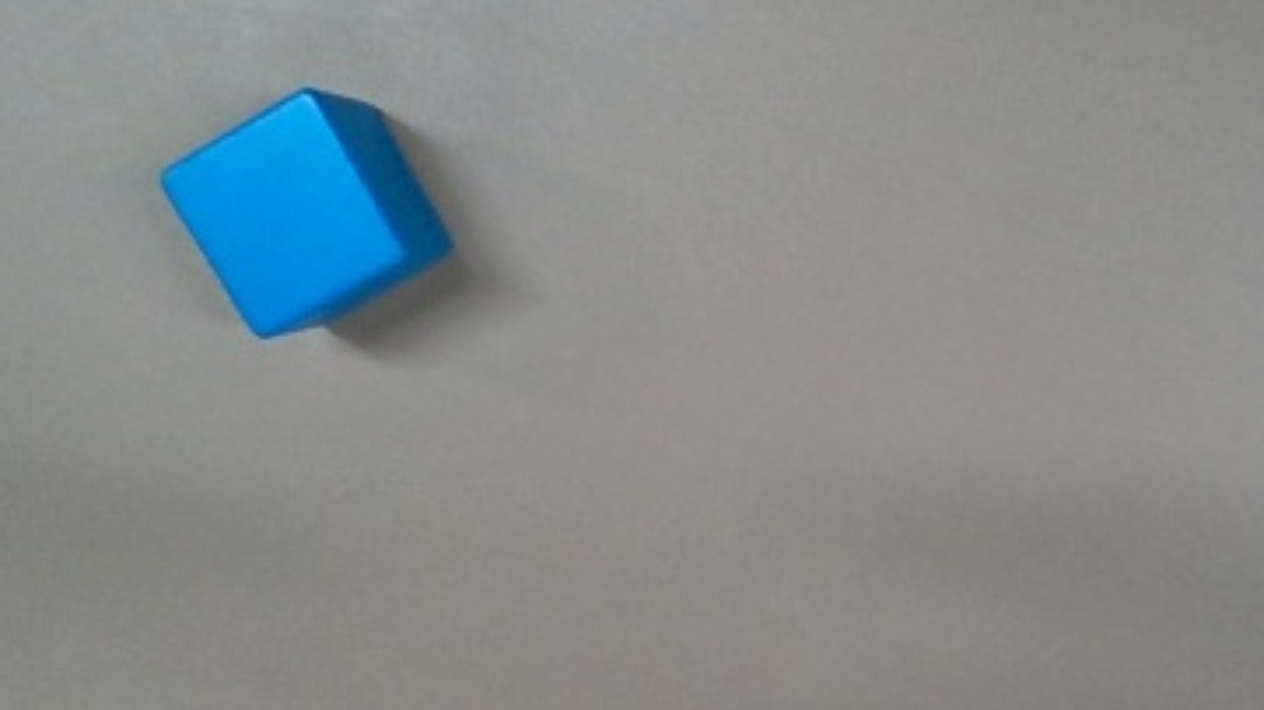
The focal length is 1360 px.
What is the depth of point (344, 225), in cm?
36.0
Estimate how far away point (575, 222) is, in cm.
40.9
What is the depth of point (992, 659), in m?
0.445
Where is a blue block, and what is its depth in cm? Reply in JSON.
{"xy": [306, 208], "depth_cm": 35.9}
